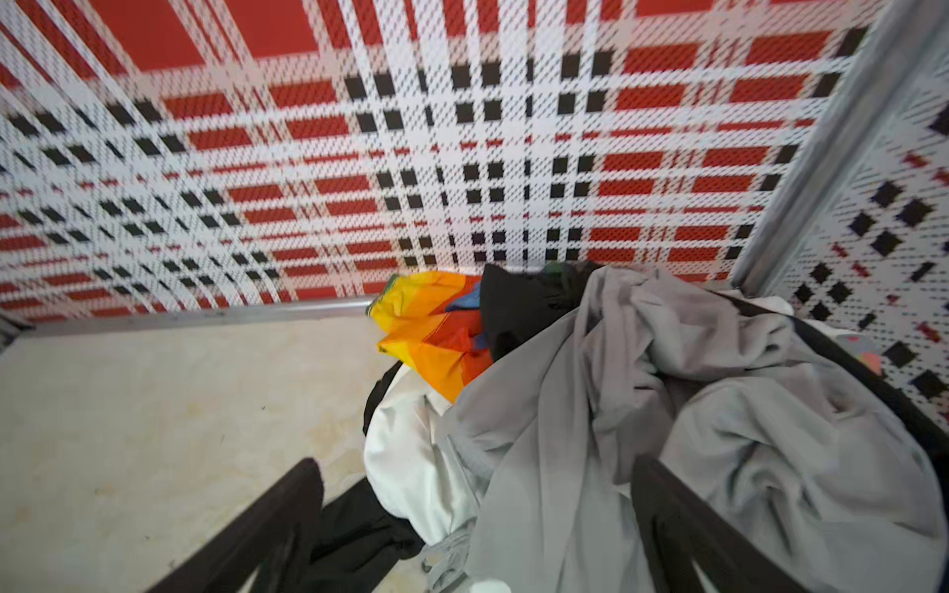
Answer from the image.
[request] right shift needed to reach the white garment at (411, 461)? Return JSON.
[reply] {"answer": false}
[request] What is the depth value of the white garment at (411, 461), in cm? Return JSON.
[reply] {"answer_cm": 28.2}
